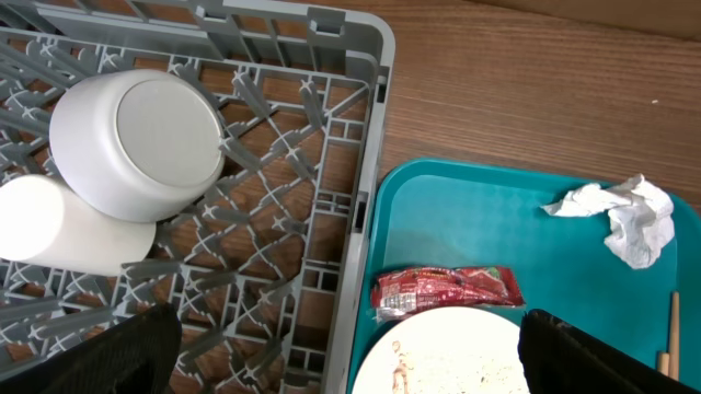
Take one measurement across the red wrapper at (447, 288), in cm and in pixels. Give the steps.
Actual size ≈ 13.3 cm
Edges: (372, 296), (515, 282)
Size in the image = √((515 - 372)² + (296 - 282)²) = 144 px
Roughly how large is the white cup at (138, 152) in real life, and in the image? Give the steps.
Actual size ≈ 10.8 cm
Edges: (125, 71), (150, 221)
Size in the image = √((150 - 125)² + (221 - 71)²) = 152 px
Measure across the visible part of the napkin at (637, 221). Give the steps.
Actual size ≈ 9.4 cm
Edges: (582, 186), (668, 241)
Size in the image = √((668 - 582)² + (241 - 186)²) = 102 px
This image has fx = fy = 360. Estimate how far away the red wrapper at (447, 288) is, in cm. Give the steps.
Depth = focal length · actual size / size in the image = 360 · 13.3 / 144 = 33.2 cm
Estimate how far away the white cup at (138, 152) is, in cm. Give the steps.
Depth = focal length · actual size / size in the image = 360 · 10.8 / 152 = 25.6 cm
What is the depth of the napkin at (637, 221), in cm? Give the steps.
Depth = focal length · actual size / size in the image = 360 · 9.4 / 102 = 33.2 cm
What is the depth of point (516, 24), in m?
0.375
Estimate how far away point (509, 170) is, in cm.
33.6
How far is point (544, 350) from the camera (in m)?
0.084
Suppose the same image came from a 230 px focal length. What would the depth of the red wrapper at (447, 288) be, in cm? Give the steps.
Depth = focal length · actual size / size in the image = 230 · 13.3 / 144 = 21.2 cm
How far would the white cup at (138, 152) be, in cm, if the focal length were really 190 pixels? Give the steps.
Depth = focal length · actual size / size in the image = 190 · 10.8 / 152 = 13.5 cm
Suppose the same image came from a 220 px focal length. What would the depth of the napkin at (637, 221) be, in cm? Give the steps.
Depth = focal length · actual size / size in the image = 220 · 9.4 / 102 = 20.3 cm
